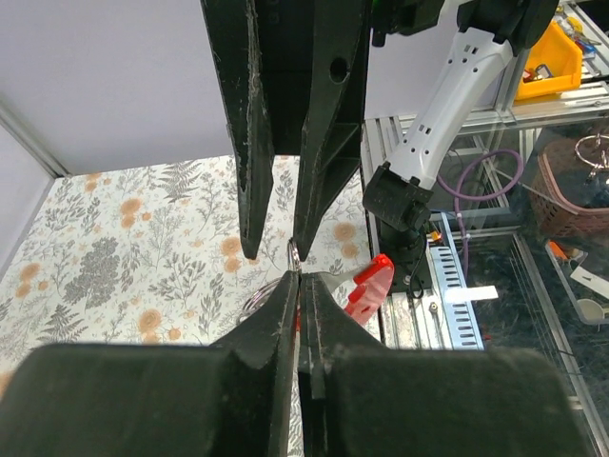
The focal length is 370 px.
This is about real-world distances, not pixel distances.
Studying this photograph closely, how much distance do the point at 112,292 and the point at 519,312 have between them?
65.0cm

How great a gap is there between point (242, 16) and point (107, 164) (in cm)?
88.0

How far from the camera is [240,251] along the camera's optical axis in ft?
2.134

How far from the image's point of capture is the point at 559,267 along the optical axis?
0.543 m

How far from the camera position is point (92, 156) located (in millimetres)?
873

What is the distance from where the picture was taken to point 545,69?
0.787 meters

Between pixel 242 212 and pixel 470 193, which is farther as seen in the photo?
pixel 470 193

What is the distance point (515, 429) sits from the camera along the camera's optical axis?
0.096ft

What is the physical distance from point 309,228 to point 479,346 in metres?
0.436

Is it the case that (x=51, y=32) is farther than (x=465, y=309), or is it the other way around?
(x=51, y=32)

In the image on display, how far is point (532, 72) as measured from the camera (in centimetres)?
80.2

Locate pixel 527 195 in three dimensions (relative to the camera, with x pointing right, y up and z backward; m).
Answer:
(0.378, 0.065, -0.628)

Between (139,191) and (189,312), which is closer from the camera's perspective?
(189,312)

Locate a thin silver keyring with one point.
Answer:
(295, 254)

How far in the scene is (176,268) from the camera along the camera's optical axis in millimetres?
651

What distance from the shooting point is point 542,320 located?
50.2 centimetres

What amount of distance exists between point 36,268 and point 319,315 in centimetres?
80.6

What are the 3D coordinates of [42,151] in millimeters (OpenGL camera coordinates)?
(-610, 188, -842)

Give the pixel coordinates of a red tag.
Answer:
[372, 287]
